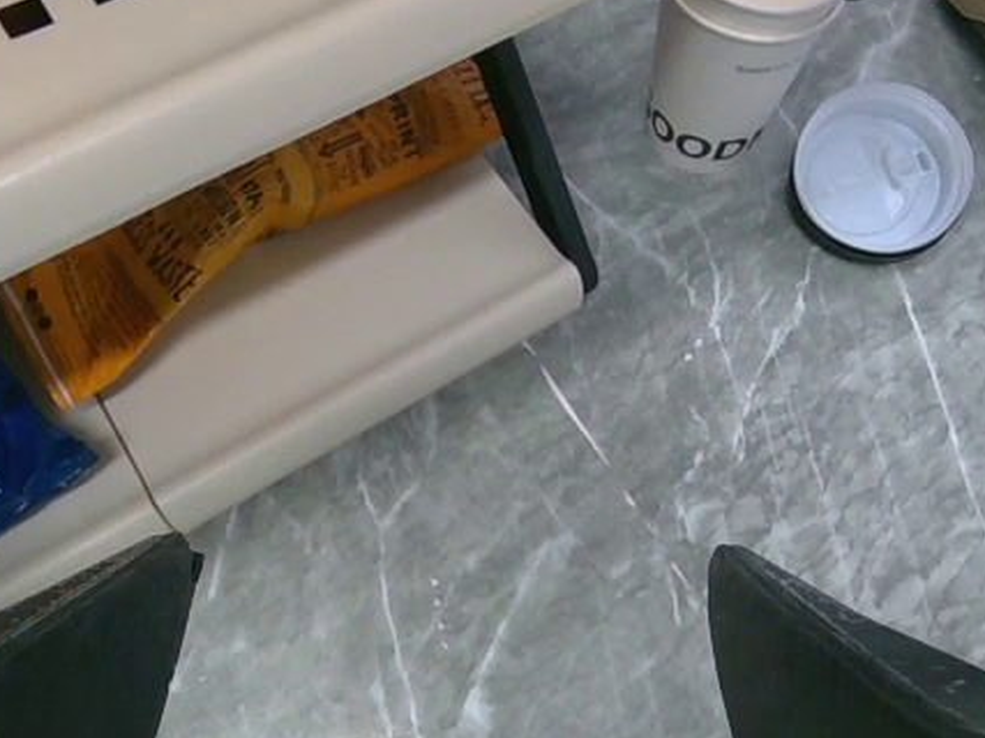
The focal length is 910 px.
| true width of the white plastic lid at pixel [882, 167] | 93 millimetres. |
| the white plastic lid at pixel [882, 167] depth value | 484 millimetres. |
